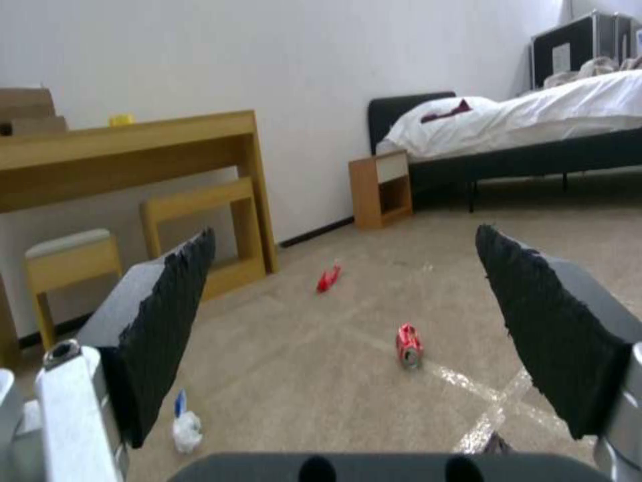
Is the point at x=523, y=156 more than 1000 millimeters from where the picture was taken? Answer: Yes.
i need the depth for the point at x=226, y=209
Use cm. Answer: 238.2 centimeters.
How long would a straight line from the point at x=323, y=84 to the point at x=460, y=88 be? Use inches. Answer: 79.5 inches.
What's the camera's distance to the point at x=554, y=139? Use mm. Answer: 1949 millimeters.
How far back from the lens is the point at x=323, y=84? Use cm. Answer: 286.8 centimeters.
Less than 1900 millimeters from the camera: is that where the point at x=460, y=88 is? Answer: No.
